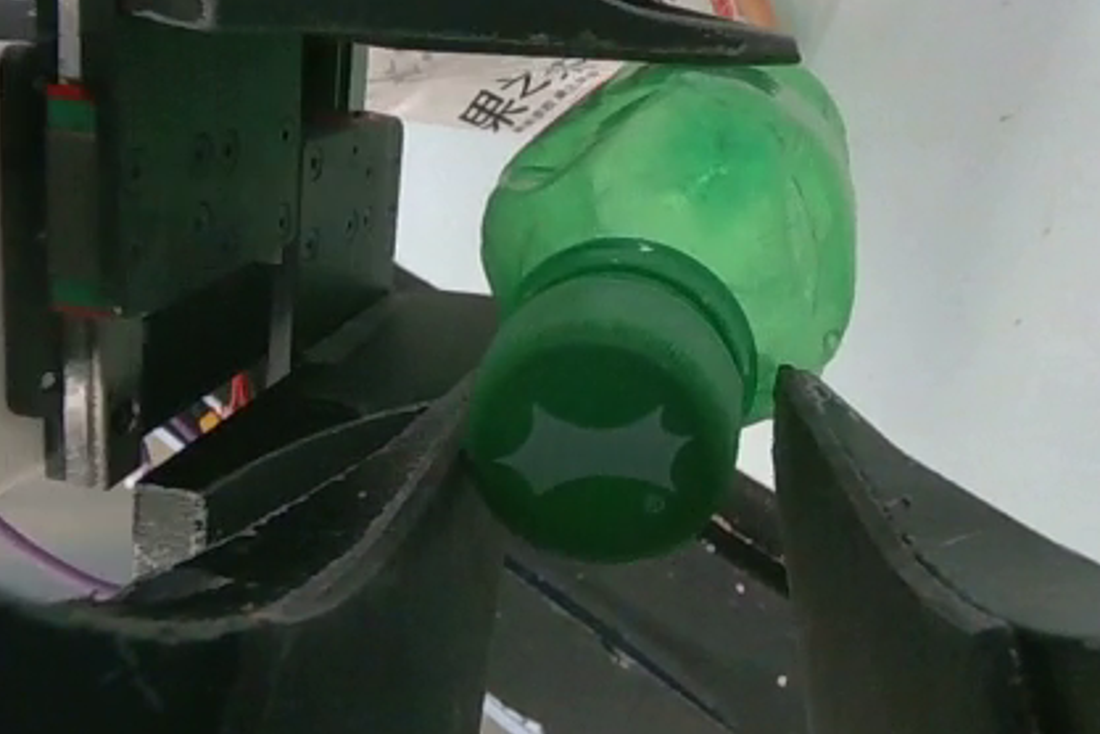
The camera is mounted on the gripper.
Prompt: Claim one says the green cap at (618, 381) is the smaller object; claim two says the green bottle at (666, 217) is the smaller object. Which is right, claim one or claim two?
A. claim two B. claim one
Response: B.

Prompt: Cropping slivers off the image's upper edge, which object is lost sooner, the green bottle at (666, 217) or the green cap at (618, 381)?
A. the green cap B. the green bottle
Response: B.

